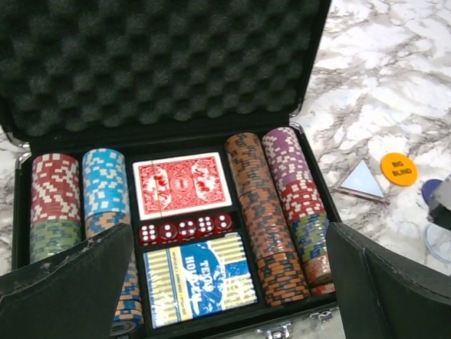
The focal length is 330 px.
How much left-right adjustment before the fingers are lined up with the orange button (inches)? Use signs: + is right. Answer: 8.0
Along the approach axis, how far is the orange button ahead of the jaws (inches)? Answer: 8.3
